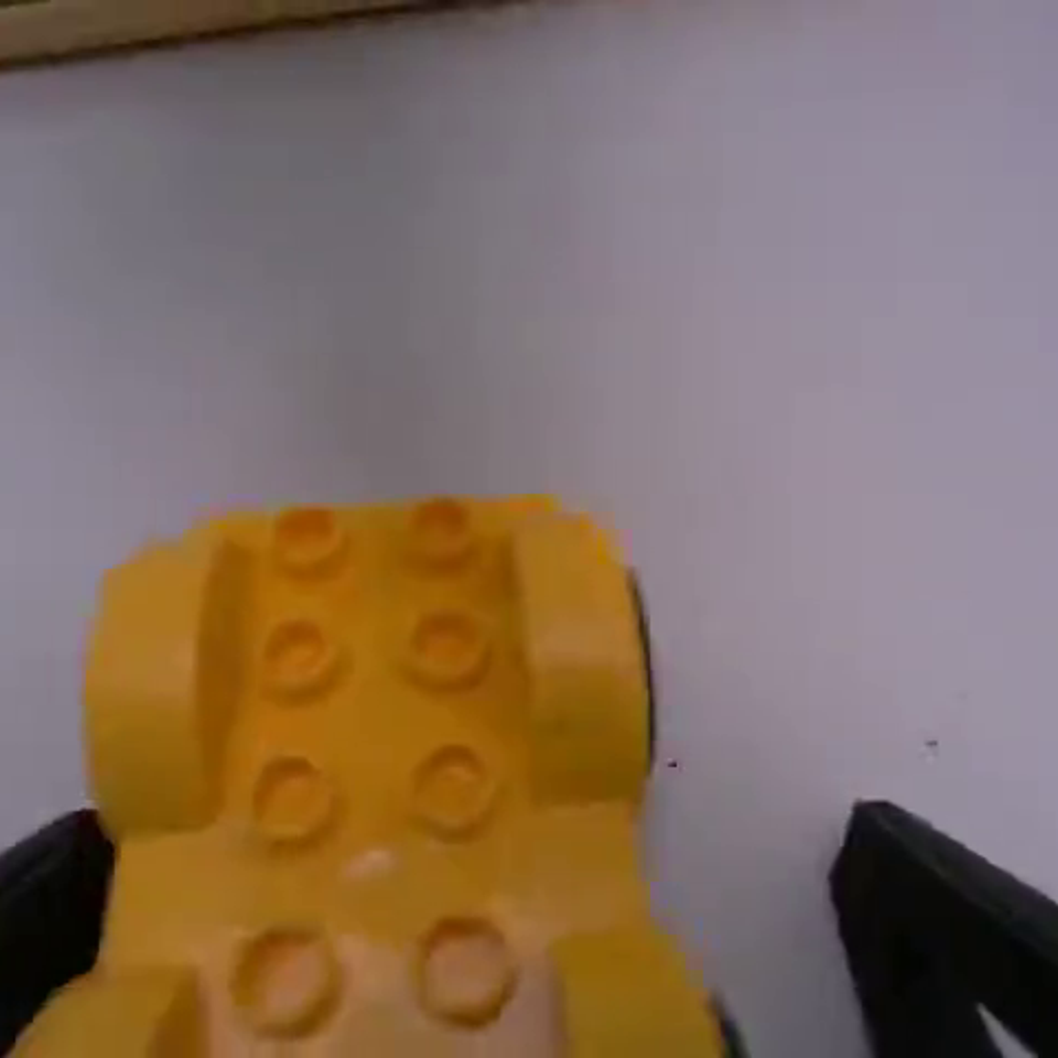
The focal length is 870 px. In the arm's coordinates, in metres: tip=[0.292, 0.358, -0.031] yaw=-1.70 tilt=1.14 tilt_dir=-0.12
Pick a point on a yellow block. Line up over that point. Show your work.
Yellow block: at (369, 717)
Spot straight below the gripper: (482, 856)
Offset right in the picture ≈ -0.010 m
Offset up in the picture ≈ 0.006 m
Picture right, in the arm's axes = (cos(yaw), sin(yaw)) = (cos(-1.70), sin(-1.70)) = (-0.129, -0.992)
Picture up, in the arm's axes = (-sin(yaw), cos(yaw)) = (0.992, -0.129)
Move = offset right × picture right + offset up × picture up = -0.010 × (-0.129, -0.992) + 0.006 × (0.992, -0.129) = (0.007, 0.009) m
Target = tip + move = (0.292, 0.358) + (0.007, 0.009) = (0.299, 0.367) m
Distance to move = √(0.007² + 0.009²) = 0.011 m
Already lined up (within 0.02 m)? 0.011 < 0.02, so yes
